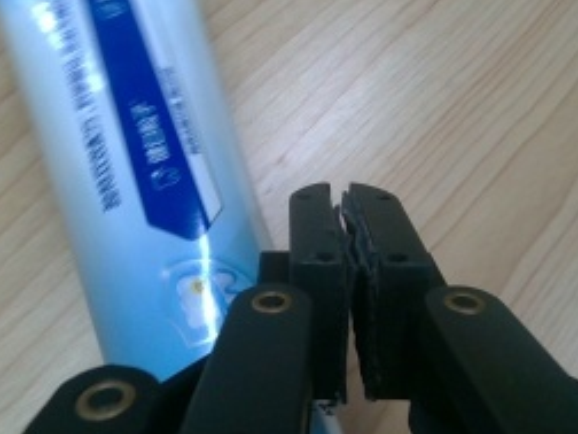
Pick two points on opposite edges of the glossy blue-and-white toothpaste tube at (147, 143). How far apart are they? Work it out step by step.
True size ~ 4.0 cm
Edge pixels: (50, 175), (229, 118)
Apparent size = sqrt((229 - 50)**2 + (175 - 118)**2) = 188 px
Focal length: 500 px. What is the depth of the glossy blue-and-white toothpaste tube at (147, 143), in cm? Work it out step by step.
Depth = focal length * true size / apparent size = 500 * 4.0 / 188 = 10.6 cm
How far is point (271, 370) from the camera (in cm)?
6.2
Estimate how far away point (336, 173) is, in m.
0.132
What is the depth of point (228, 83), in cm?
13.7
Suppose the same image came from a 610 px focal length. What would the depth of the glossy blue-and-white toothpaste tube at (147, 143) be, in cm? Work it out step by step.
Depth = focal length * true size / apparent size = 610 * 4.0 / 188 = 13.0 cm
